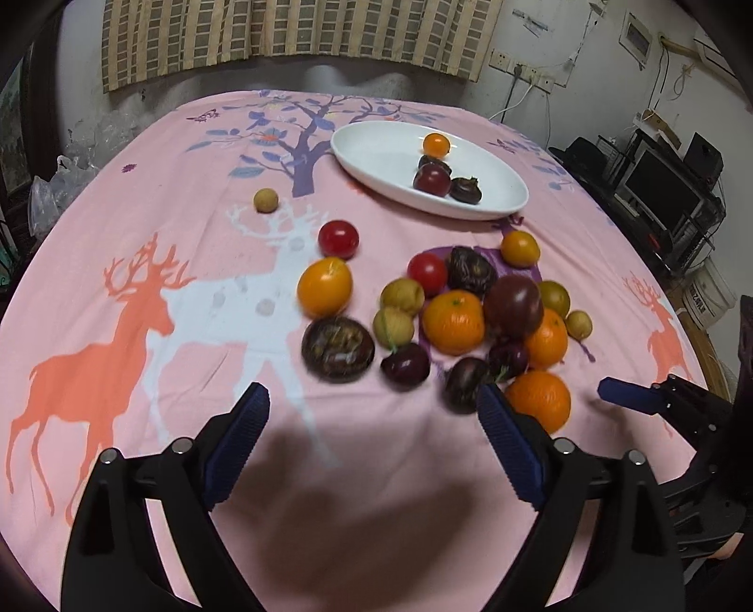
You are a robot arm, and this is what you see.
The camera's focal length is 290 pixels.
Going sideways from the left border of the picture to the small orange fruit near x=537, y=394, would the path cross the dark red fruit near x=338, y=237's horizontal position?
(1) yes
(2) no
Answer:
(1) yes
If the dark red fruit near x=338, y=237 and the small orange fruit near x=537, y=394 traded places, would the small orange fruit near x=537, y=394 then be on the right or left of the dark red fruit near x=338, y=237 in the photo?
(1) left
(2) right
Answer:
(1) left
